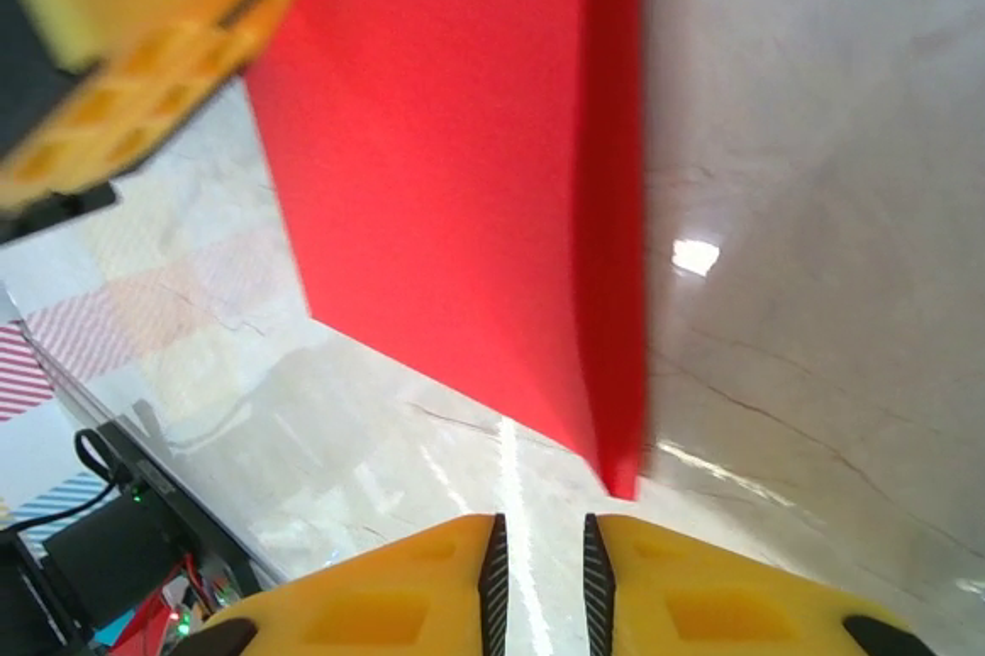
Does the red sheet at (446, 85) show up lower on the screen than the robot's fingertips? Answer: No.
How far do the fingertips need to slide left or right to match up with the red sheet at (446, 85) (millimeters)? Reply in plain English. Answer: Best guess: 14 mm to the left.
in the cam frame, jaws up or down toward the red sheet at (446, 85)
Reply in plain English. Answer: Needs to go up.
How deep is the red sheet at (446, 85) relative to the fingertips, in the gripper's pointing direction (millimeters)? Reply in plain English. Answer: Still 29 mm.
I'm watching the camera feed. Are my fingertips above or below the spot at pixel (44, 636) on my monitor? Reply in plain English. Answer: The fingertips appear above the spot at pixel (44, 636) in the picture.
